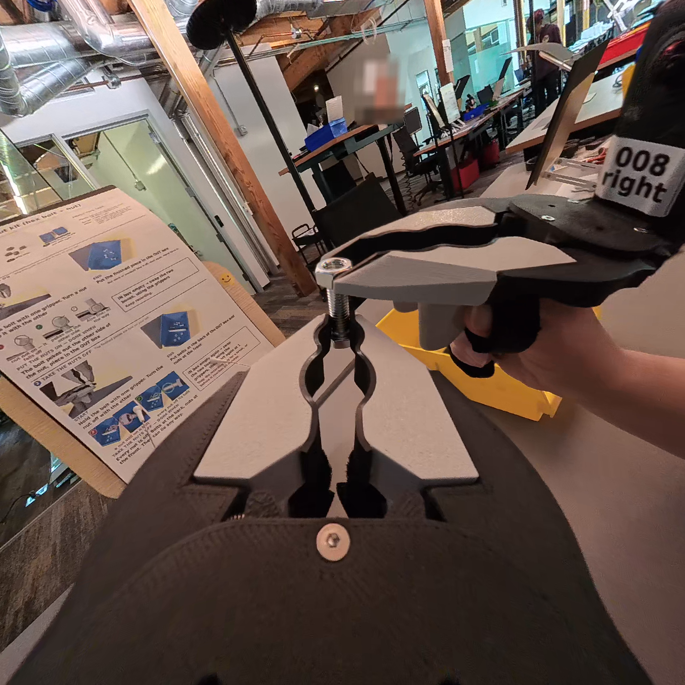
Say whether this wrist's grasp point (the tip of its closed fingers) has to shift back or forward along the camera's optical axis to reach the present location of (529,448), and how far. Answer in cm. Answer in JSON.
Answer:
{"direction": "forward", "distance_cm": 20.8}

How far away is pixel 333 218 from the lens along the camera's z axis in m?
1.05

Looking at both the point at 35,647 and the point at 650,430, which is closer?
the point at 35,647

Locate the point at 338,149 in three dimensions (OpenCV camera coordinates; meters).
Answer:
(-0.035, -1.522, 2.268)

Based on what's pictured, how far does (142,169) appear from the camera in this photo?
388.9 centimetres

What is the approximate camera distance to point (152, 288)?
1.469 ft

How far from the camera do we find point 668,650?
211 mm

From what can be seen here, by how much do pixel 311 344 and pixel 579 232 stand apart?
0.13 m

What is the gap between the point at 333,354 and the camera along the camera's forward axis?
729mm

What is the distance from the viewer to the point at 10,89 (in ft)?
6.79

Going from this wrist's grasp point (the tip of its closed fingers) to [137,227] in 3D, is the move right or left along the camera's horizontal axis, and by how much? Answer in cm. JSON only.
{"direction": "left", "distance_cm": 33.4}

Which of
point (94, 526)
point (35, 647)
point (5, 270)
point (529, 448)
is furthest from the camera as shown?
point (94, 526)

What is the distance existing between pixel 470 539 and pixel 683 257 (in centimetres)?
77.3

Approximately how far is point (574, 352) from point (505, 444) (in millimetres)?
152

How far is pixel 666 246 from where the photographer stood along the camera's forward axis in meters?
0.13

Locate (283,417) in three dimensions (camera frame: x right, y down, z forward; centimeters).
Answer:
(-1.6, 2.1, 7.9)

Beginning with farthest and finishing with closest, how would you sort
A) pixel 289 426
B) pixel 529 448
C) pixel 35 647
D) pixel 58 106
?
1. pixel 58 106
2. pixel 529 448
3. pixel 289 426
4. pixel 35 647

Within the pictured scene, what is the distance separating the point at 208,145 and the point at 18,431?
4.69 meters

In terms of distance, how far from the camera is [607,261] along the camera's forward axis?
122mm

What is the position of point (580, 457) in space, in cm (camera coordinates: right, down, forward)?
(27.4, 13.2, 33.1)

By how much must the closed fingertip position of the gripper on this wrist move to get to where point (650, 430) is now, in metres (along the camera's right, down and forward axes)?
(0.227, 0.079, 0.058)

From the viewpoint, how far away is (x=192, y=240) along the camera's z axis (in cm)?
443.9

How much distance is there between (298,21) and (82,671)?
20.523 ft

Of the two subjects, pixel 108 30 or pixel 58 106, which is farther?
pixel 58 106

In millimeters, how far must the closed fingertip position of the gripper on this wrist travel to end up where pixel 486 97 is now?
6309

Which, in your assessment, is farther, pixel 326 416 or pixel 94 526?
pixel 94 526

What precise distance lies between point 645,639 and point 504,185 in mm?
1590
